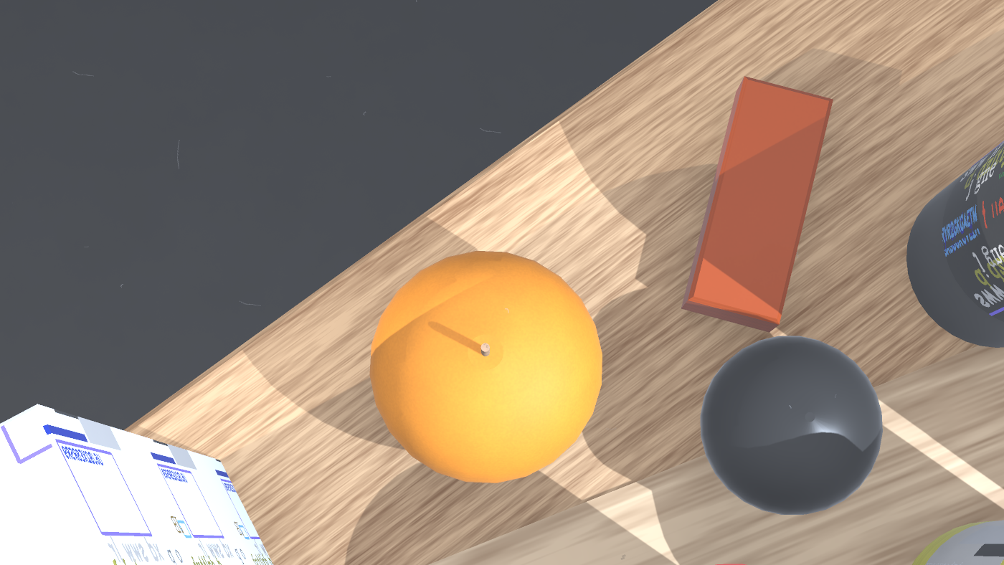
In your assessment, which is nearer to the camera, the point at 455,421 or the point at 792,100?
the point at 455,421

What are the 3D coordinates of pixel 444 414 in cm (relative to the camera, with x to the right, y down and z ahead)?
(-1.7, 3.9, 41.7)

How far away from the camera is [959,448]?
0.477 metres

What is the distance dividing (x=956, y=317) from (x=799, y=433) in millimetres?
83

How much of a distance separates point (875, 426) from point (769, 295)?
2.32 inches

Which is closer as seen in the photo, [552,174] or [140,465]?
[140,465]

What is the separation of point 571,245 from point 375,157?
0.820 metres

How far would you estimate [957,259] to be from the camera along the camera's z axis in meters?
0.439

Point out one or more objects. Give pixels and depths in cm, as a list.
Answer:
- ball [791, 425]: 42.2 cm

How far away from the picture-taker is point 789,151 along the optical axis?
476 millimetres

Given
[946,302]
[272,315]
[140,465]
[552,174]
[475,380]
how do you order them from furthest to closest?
[272,315], [552,174], [946,302], [475,380], [140,465]

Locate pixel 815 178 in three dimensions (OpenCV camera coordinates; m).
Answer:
(0.110, -0.036, 0.495)

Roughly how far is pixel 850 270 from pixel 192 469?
23.2cm

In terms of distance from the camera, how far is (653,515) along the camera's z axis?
47.2 cm

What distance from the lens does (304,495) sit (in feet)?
1.556

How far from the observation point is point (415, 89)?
1.304 meters

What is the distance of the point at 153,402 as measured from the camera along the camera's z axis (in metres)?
1.250

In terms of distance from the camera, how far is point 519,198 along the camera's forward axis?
49.3cm
